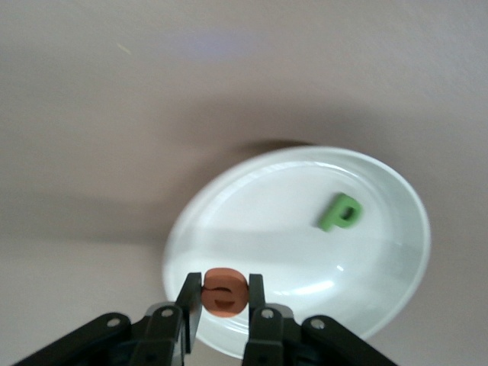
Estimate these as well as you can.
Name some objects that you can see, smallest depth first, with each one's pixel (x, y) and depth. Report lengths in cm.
white plate: [260, 216], 21.9 cm
green letter p: [344, 211], 22.3 cm

